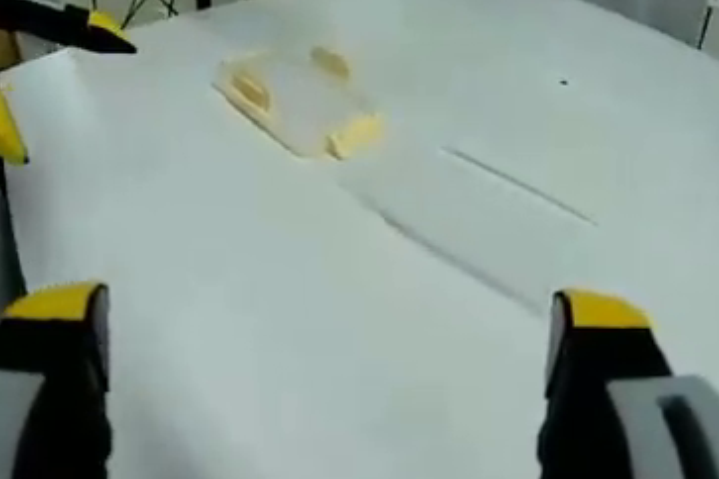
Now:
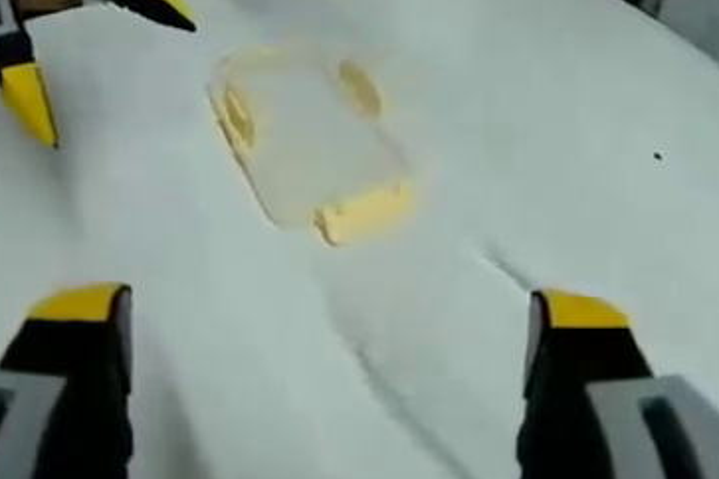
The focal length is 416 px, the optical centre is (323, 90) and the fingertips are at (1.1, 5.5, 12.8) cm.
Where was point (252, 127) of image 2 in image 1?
[267, 96]
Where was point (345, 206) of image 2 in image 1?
[343, 133]
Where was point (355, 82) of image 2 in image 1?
[326, 61]
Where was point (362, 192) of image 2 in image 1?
[352, 122]
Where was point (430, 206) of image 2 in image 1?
[399, 128]
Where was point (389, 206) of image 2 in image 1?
[372, 130]
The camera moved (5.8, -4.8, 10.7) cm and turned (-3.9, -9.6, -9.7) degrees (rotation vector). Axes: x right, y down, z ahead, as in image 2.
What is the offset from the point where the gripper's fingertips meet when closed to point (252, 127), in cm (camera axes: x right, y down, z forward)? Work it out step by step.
In image 1: (267, 96)
Lens distortion: small
With the camera's turn undone = (267, 96) rotated by (3.9, 9.6, 9.7) degrees = (339, 64)
Shift in x = 339 − 252 = 87 px
Pixels from centre = 339 − 323 = 16 px
Depth = (focal length × move right − pixels from centre × move ahead) ÷ shift = (416 × 5.8 − 16 × 10.7) ÷ 87 = (2412.8 − 171.2) ÷ 87 = 2241.6 ÷ 87 = 25.8 cm
Right of the camera = (x − centre x) × depth ÷ focal length = (252 − 323) × 25.8 ÷ 416 = -4.4 cm
Down from the camera = (y − centre y) × depth ÷ focal length = (127 − 90) × 25.8 ÷ 416 = 2.3 cm
Offset = (right, down, depth) − fingertips = (-4.4, 2.3, 25.8) − (1.1, 5.5, 12.8) = (-5.5, -3.2, 13.0) cm
Between the fingers? no
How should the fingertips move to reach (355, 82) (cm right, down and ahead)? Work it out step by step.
In image 1: (326, 61)
Lens distortion: small
With the camera's turn undone = (326, 61) rotated by (3.9, 9.6, 9.7) degrees = (404, 39)
Shift in x = 404 − 355 = 49 px
Pixels from centre = 404 − 323 = 81 px
Depth = (focal length × move right − pixels from centre × move ahead) ÷ shift = (416 × 5.8 − 81 × 10.7) ÷ 49 = (2412.8 − 866.7) ÷ 49 = 1546.1 ÷ 49 = 31.6 cm
Right of the camera = (x − centre x) × depth ÷ focal length = (355 − 323) × 31.6 ÷ 416 = 2.4 cm
Down from the camera = (y − centre y) × depth ÷ focal length = (82 − 90) × 31.6 ÷ 416 = -0.6 cm
Offset = (right, down, depth) − fingertips = (2.4, -0.6, 31.6) − (1.1, 5.5, 12.8) = (1.3, -6.1, 18.8) cm
Between the fingers? no
